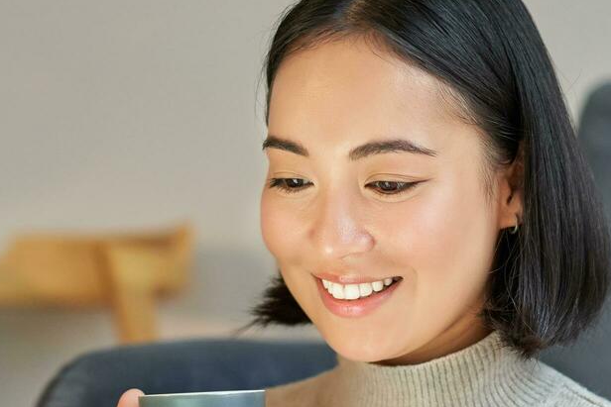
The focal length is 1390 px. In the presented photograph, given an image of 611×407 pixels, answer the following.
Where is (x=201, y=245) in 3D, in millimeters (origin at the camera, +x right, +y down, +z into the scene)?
(-151, 61, 2017)

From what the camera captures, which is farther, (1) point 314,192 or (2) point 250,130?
(2) point 250,130

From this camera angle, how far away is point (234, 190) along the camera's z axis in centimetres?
201

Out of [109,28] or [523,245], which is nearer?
[523,245]

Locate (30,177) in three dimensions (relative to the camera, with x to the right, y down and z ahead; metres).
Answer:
(-0.43, -0.04, 2.14)

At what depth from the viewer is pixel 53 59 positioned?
2.13 meters

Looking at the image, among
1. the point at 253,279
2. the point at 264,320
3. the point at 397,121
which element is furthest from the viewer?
the point at 253,279

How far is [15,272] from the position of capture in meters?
1.90

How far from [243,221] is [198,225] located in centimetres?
7

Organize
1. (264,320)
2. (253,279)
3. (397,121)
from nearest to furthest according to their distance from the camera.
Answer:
(397,121) < (264,320) < (253,279)

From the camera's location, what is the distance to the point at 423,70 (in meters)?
0.92

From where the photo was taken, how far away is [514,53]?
95 centimetres

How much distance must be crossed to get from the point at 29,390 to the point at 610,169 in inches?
43.6

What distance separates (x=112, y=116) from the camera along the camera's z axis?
209 centimetres

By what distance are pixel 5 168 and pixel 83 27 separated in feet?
0.84

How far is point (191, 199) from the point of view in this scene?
204cm

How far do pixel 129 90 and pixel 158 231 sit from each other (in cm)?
22

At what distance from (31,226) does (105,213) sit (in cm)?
13

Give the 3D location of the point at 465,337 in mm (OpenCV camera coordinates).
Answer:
(116, 97, 1015)

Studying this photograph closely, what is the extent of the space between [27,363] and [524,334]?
133 centimetres

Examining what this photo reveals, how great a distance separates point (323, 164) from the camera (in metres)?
0.91

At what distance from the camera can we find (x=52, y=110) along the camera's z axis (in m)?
2.13

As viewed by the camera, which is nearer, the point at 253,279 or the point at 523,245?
the point at 523,245
